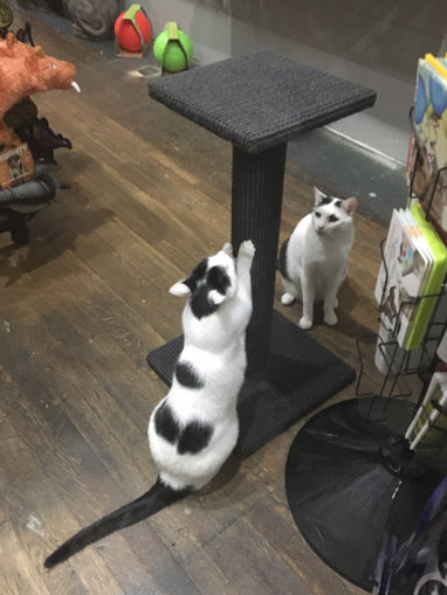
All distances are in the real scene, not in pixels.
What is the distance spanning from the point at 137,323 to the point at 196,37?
2444 millimetres

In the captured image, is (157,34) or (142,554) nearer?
(142,554)

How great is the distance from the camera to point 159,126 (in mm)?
3092

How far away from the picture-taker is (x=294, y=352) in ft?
5.87

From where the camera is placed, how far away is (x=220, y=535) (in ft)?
4.55

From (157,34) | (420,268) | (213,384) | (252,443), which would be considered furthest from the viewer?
(157,34)

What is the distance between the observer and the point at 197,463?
4.29 ft

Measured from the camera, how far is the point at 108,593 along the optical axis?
1.29 meters

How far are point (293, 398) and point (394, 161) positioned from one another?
1573 mm

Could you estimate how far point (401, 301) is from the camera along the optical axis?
1057mm

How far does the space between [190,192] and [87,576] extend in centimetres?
172

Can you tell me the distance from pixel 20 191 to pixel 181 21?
221cm

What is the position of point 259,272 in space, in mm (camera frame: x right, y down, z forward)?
(98, -67, 1518)

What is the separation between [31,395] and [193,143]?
5.70 ft

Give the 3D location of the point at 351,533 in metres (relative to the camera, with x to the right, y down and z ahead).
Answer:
(0.32, 0.58, 1.36)

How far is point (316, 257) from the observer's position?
169cm

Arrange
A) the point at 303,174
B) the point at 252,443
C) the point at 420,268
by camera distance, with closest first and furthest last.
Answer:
the point at 420,268 < the point at 252,443 < the point at 303,174

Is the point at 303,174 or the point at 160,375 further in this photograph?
the point at 303,174

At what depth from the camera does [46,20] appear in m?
4.40

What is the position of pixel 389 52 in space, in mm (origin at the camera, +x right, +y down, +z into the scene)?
(739, -1097, 2481)

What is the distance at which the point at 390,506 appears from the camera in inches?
54.5

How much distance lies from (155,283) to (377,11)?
5.14 feet

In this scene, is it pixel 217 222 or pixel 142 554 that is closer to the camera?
pixel 142 554
